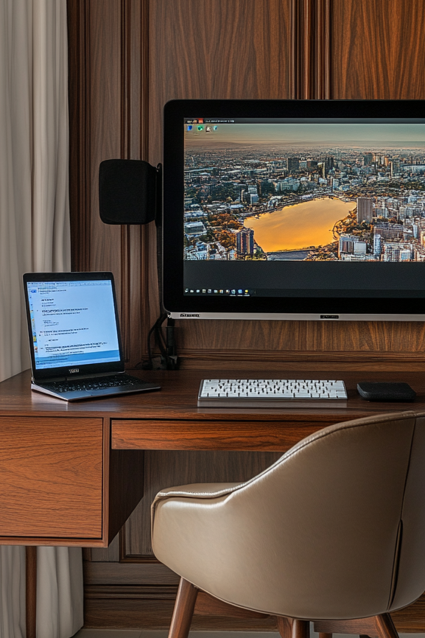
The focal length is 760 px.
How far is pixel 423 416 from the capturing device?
4.29 feet

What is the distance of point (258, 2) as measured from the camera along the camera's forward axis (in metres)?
2.44

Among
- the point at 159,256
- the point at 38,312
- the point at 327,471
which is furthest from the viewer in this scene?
the point at 159,256

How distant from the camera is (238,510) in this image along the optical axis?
1.38 meters

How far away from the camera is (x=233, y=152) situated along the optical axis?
2.36 meters

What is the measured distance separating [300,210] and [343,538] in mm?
1272

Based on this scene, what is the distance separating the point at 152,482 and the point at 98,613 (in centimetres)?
47

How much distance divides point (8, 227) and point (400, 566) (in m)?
1.45

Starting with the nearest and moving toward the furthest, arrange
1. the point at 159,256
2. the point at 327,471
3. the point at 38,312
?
the point at 327,471, the point at 38,312, the point at 159,256

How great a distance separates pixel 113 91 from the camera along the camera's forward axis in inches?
97.4

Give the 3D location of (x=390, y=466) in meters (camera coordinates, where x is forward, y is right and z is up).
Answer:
(1.29, 0.31, -0.25)

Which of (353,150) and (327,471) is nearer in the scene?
(327,471)

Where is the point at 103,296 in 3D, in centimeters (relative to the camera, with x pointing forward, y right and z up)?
(218, -31, 6)

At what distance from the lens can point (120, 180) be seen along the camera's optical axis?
91.7 inches

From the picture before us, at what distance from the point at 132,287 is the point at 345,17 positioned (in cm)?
108

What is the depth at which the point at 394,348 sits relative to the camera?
2441mm

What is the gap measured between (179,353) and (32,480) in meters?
0.80

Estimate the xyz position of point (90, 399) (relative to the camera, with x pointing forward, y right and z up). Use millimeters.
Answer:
(1876, -298, -199)

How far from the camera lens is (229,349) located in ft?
8.11

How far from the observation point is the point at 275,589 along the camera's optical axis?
1.36 meters

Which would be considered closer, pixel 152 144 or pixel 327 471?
pixel 327 471

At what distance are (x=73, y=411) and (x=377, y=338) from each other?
1103 millimetres

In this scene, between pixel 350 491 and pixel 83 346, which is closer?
pixel 350 491
